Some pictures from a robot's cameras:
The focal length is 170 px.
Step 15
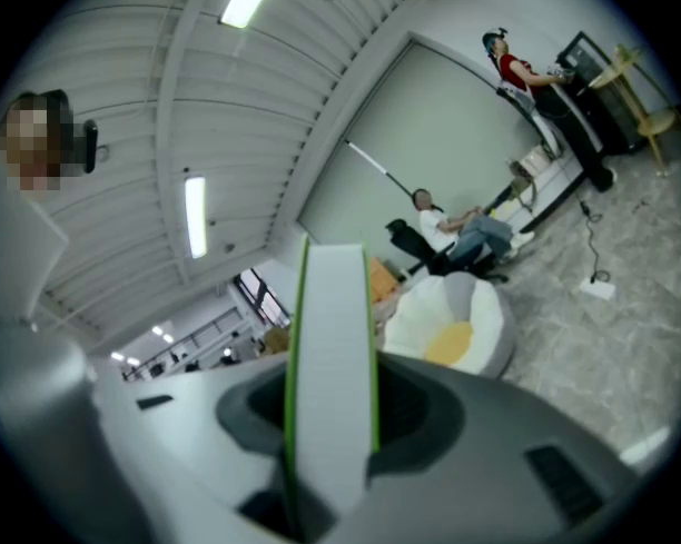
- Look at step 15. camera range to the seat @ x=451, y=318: 1.00 m
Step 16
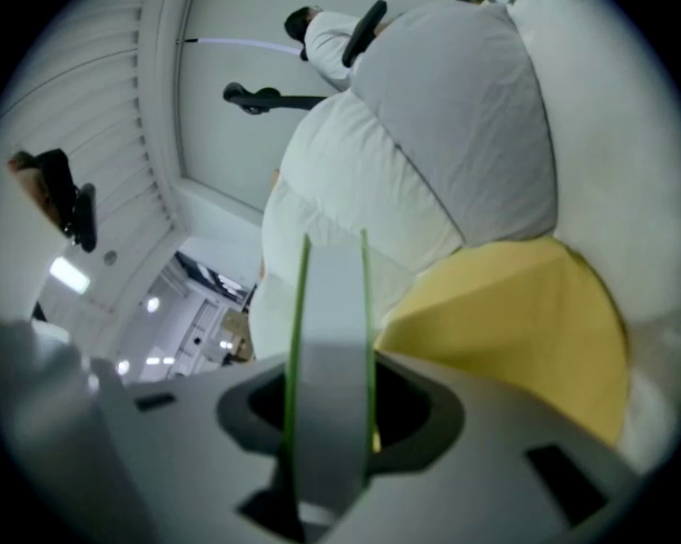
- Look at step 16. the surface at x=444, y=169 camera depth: 0.15 m
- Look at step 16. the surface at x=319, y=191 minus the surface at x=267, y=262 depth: -0.12 m
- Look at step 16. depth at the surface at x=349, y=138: 0.19 m
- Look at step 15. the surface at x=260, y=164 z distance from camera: 1.81 m
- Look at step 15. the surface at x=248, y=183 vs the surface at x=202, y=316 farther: the surface at x=202, y=316
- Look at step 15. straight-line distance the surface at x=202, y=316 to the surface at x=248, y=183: 6.40 m
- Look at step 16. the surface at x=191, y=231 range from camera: 2.24 m
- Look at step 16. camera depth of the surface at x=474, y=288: 0.17 m
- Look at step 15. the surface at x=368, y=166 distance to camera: 1.97 m
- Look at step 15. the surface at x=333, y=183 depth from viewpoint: 2.35 m
